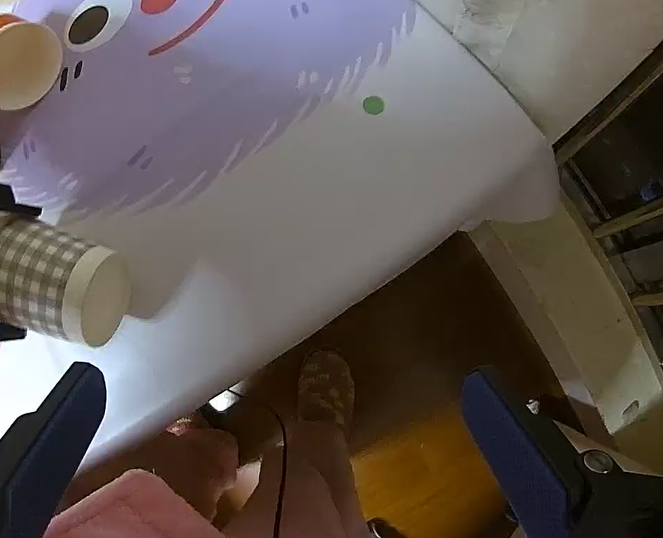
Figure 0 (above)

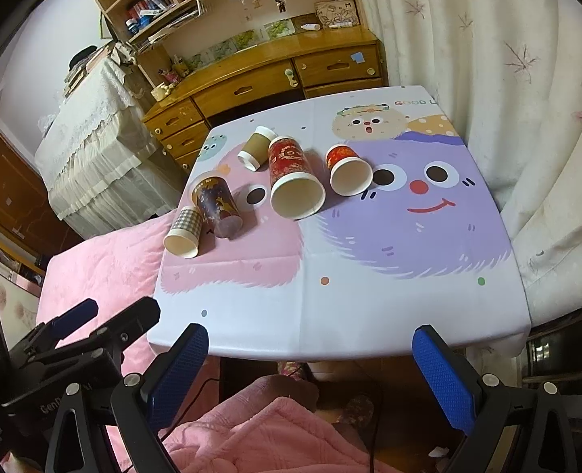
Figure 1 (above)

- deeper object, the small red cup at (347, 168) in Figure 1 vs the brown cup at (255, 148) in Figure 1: brown cup
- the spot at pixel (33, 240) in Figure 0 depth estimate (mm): 184
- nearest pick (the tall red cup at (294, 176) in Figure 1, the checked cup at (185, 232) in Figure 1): tall red cup
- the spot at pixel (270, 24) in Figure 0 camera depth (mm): 258
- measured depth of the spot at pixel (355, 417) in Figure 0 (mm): 872
